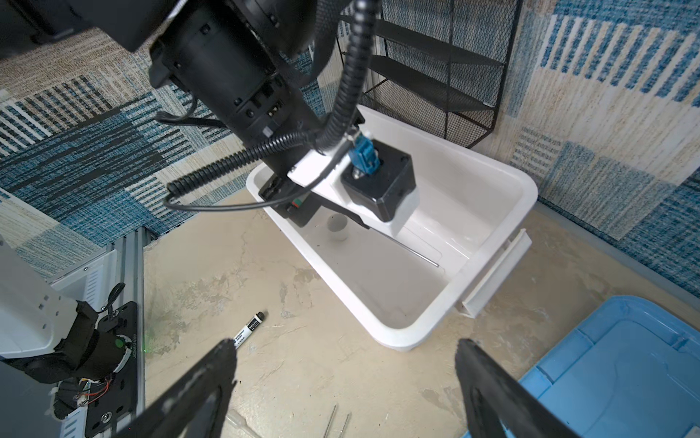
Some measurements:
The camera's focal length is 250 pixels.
How far is the point at (601,310) from me, looking through this camera? Answer in millimetres.
I'd estimate 323 millimetres.
How far is the point at (560,150) from me, looking through this camera? Answer in millimetres.
I'd estimate 400 millimetres.
How far is the blue lid @ (624,371) from me, looking through this camera? Answer in millimetres.
I'd estimate 287 millimetres.
How far is the point at (392,356) from me, looking through this camera? Answer in millimetres.
I'd estimate 352 millimetres.
How far is the point at (603,49) from me, looking through this camera? Answer in millimetres.
I'd estimate 304 millimetres.
How far is the point at (472,39) from me, looking through this camera? Answer in millimetres.
I'd estimate 436 millimetres.
The point at (540,77): more than 720 millimetres from the lens or not?
No.
I'd like to know the distance between the blue lid @ (624,371) and the point at (560,150). Answer in millimetres.
Just about 293 millimetres.
